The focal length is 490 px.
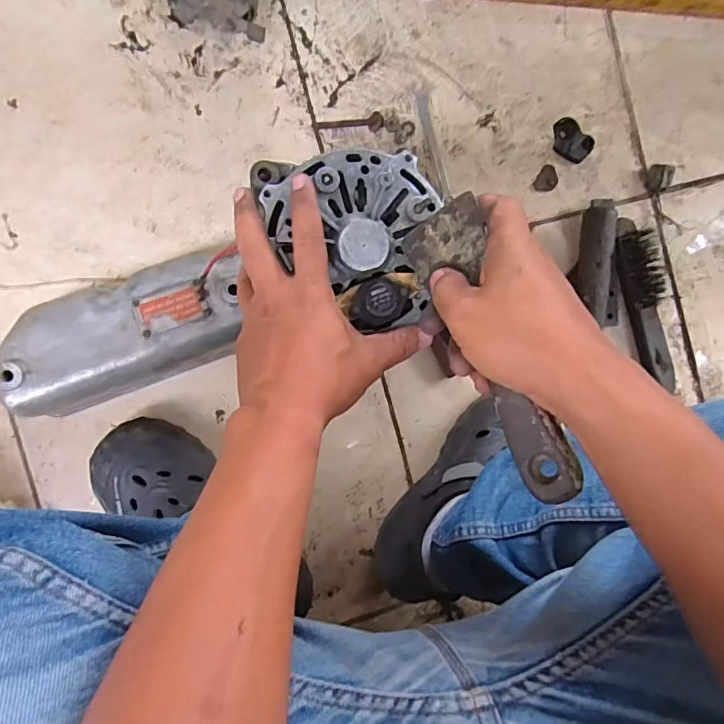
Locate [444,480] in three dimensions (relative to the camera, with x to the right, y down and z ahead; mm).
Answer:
(89, 128, 528)

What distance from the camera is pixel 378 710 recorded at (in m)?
0.27

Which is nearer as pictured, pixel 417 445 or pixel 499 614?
pixel 499 614

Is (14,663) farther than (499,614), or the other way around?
(499,614)

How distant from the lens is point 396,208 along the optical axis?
0.35m

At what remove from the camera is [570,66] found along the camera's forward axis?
1.996 feet

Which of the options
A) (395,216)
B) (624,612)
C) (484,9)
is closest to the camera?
(624,612)

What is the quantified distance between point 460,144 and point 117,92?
1.288ft

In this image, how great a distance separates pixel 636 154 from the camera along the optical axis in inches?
24.75

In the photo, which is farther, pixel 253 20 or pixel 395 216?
pixel 253 20

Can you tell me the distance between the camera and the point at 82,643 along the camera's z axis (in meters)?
0.21

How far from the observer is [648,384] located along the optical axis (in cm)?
22.4

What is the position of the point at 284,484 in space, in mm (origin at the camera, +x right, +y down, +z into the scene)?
(-40, 63, 248)

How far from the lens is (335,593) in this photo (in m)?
0.58

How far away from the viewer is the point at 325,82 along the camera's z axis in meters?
0.56

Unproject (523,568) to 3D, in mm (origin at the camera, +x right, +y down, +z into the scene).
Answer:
(140, 179, 424)

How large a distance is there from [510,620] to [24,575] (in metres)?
0.30

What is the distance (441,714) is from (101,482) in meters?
0.40

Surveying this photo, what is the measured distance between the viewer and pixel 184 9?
1.634 feet

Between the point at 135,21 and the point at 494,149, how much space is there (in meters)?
0.43

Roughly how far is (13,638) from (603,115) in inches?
29.35

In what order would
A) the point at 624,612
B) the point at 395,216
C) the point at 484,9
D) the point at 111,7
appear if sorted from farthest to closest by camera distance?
the point at 484,9 → the point at 111,7 → the point at 395,216 → the point at 624,612

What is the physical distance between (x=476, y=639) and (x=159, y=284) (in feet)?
1.34
